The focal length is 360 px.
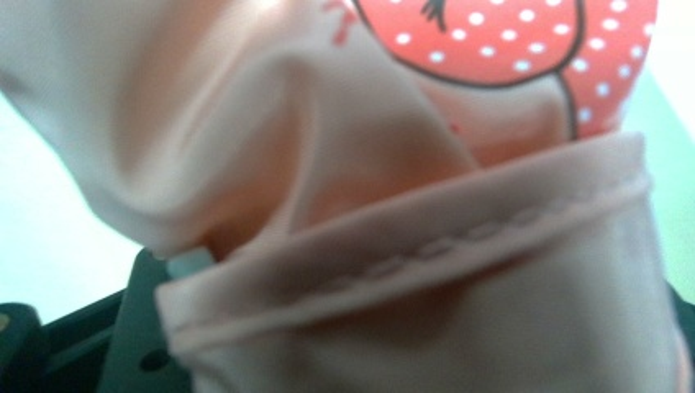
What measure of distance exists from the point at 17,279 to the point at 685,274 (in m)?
0.41

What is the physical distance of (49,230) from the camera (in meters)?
0.23

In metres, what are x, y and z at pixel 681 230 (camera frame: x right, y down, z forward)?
(0.210, 0.021, 0.221)

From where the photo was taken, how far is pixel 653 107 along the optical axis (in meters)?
0.24

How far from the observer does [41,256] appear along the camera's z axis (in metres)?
0.23

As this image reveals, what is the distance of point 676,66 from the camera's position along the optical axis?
24.3cm

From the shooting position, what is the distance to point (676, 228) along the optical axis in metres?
0.22

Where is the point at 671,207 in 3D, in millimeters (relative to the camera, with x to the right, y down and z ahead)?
(207, 7, 223)

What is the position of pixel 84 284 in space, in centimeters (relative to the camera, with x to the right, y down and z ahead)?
(-16.5, 5.6, 22.1)

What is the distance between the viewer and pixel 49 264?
22.5cm

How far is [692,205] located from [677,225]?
1.7 cm

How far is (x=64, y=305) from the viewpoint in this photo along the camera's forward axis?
21.8 centimetres

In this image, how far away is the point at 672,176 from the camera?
8.95 inches

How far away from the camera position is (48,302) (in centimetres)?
21.9
